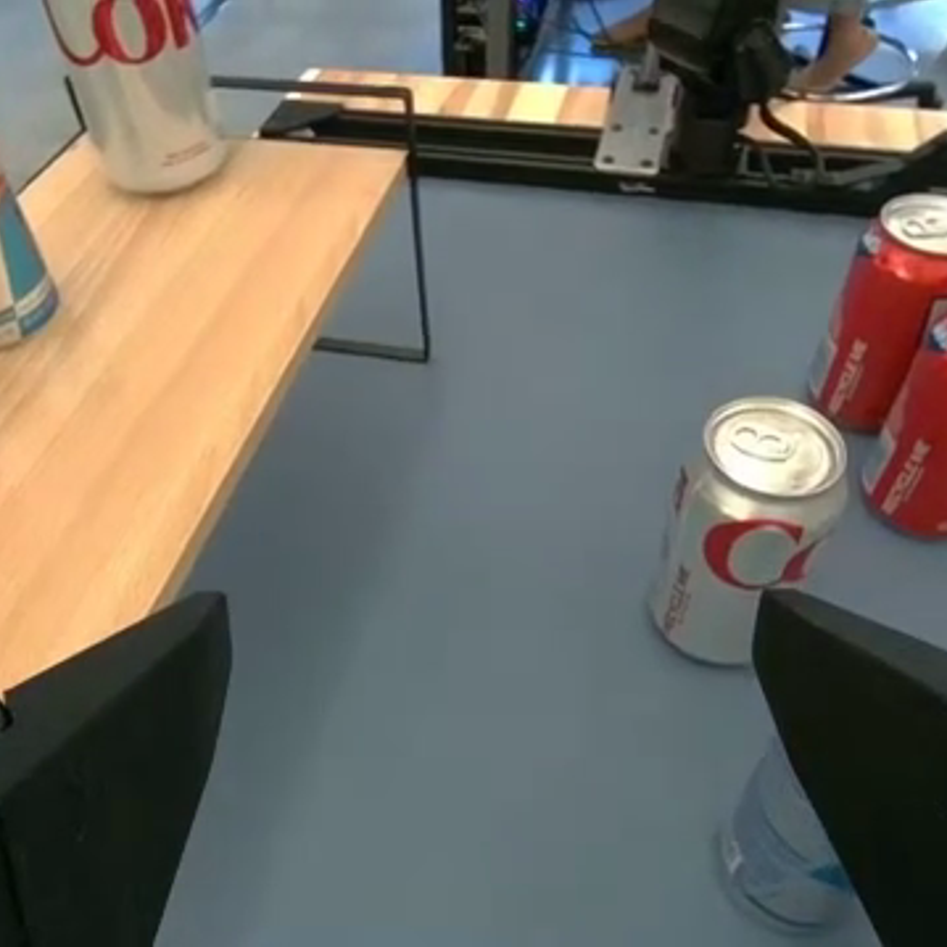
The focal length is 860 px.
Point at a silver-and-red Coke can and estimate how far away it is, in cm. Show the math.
Position in the image: (761, 489)
Opposite edges: (677, 490), (807, 564)
Size in pixels = sqrt((807 - 677)**2 + (564 - 490)**2) = 150 px
Physical size ~ 6.0 cm
Distance from the camera = focal length * physical size / size in pixels = 860 * 6.0 / 150 = 34.4 cm
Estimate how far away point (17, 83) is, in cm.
288.4
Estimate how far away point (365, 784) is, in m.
0.385
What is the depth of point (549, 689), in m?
0.411
